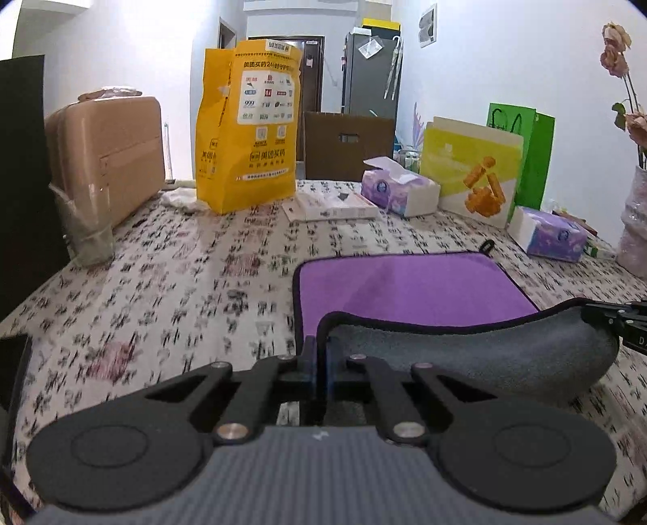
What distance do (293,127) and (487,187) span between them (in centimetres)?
39.7

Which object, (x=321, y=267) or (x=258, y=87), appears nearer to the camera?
(x=321, y=267)

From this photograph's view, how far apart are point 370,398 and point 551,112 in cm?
125.1

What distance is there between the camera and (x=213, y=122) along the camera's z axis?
18.13 inches

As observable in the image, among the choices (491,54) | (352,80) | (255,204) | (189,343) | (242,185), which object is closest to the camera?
(189,343)

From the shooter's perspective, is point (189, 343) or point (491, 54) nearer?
point (189, 343)

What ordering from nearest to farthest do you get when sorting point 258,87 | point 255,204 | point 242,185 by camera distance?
point 258,87, point 242,185, point 255,204

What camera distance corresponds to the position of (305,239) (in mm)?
436

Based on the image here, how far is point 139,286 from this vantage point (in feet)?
1.013

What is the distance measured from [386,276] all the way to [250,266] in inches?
6.45

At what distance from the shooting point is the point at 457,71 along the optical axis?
4.737 feet

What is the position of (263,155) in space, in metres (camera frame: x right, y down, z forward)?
(-0.102, -0.198, 0.492)

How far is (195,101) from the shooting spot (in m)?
2.391

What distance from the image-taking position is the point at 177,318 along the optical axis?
10.59 inches

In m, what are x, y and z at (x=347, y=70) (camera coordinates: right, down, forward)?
(0.262, -2.053, 2.608)

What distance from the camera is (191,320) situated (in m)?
0.269

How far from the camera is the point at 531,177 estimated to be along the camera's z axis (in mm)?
534

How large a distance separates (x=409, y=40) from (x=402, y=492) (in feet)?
10.506

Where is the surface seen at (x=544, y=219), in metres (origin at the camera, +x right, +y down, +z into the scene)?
(0.385, -0.087, 0.415)

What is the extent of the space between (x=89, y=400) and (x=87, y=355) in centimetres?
5.6

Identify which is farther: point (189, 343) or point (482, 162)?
point (482, 162)

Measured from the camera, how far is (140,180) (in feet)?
1.645

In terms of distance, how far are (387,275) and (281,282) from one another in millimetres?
124
